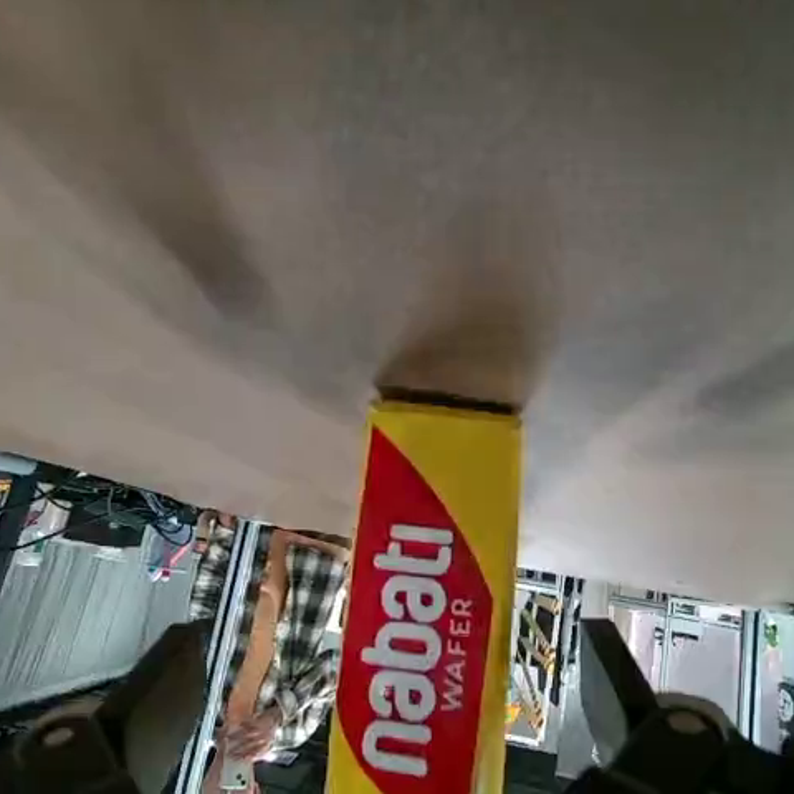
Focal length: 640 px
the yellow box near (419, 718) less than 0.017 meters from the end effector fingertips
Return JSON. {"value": false}
